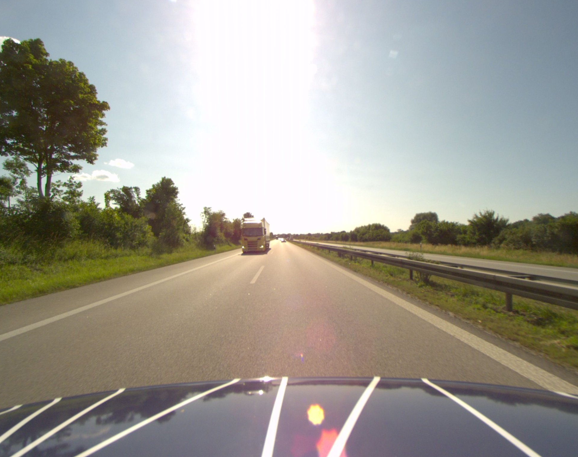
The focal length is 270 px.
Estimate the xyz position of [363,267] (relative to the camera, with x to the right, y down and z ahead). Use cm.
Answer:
(355, 191, 1308)

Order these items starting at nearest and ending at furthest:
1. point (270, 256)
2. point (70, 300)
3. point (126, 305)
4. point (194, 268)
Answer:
point (126, 305) → point (70, 300) → point (194, 268) → point (270, 256)

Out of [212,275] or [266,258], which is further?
[266,258]

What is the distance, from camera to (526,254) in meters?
24.9

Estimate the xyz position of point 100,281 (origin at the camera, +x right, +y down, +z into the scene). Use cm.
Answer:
(-806, 227, 1134)

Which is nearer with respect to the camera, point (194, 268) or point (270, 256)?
point (194, 268)

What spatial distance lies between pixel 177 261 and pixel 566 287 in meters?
20.4

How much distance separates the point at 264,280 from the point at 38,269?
10279 millimetres

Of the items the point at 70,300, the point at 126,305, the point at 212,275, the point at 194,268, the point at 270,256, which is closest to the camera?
the point at 126,305

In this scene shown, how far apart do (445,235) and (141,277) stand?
4267 centimetres

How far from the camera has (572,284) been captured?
9.38m

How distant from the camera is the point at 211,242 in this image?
43871mm

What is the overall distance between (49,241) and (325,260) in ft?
51.9

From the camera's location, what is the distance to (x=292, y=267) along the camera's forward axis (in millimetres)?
14819

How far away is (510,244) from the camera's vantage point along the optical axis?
31018 millimetres

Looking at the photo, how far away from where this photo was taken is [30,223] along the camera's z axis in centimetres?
1331

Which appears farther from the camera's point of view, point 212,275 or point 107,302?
point 212,275

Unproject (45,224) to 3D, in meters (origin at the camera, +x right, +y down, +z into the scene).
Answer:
(-12.61, -0.20, 13.84)

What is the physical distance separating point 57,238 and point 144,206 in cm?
1562

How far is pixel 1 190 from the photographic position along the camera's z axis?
14.6 meters

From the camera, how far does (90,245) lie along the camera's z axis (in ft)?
53.3

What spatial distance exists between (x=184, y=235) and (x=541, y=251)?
4048 cm

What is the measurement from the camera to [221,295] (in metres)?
8.05
